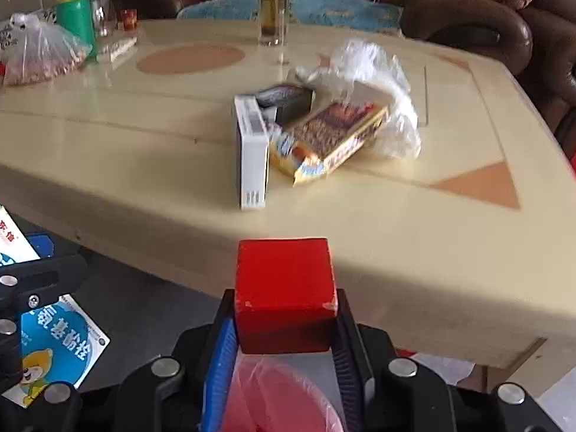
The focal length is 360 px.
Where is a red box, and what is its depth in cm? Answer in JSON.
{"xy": [285, 292], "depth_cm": 10.5}
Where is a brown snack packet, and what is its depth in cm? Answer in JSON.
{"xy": [330, 141], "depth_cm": 32.7}
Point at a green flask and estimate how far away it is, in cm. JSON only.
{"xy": [74, 9], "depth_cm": 60.2}
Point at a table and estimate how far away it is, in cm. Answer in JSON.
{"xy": [123, 165], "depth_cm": 34.5}
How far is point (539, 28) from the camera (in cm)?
112.7
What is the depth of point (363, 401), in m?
0.068
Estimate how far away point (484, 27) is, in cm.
101.3
